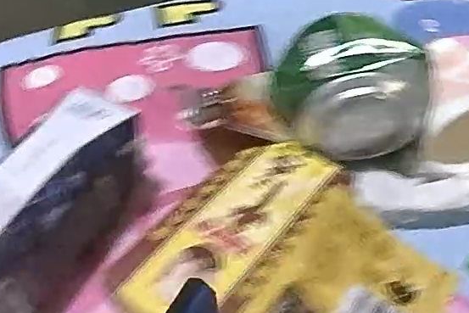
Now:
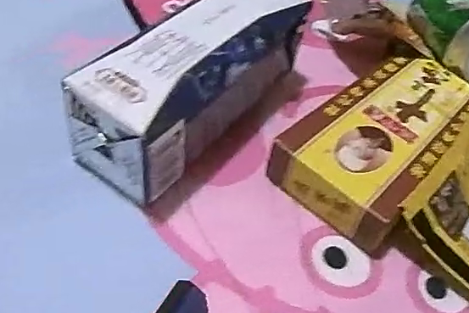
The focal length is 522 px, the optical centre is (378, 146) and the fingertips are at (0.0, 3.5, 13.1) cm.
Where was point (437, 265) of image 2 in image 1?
out of view
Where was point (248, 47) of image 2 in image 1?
[66, 186]
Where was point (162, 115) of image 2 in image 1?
out of view
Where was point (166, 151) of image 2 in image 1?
[2, 305]
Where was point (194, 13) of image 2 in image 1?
[23, 152]
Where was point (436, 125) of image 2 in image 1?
[277, 227]
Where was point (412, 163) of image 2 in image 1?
[242, 283]
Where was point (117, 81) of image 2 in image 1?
out of view
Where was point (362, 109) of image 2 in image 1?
[193, 225]
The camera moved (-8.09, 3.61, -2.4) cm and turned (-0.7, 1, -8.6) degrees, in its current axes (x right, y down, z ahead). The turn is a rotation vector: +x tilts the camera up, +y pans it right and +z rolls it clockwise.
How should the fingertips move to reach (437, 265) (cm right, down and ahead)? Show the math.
In image 1: out of view, so can't triangulate
Estimated depth ≈ 22.2 cm
Right of the camera = (x − centre x) × depth / focal length = (437 − 378) × 22.2 / 522 = 2.5 cm
Down from the camera = (y − centre y) × depth / focal length = (265 − 146) × 22.2 / 522 = 5.1 cm
From the fingertips = (right, down, depth) − fingertips = (2.5, 5.1, 22.2) − (0.0, 3.5, 13.1) = (2.5, 1.6, 9.1) cm
Between the fingers? no
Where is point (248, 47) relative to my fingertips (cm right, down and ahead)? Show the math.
In image 1: (66, 186)
Lens distortion: too large to triangulate
Estimated depth ≈ 21.2 cm
Right of the camera ≈ -5.5 cm
Down from the camera ≈ -4.2 cm
From the fingertips = (right, down, depth) − fingertips = (-5.5, -4.2, 21.2) − (0.0, 3.5, 13.1) = (-5.5, -7.7, 8.1) cm
Between the fingers? no
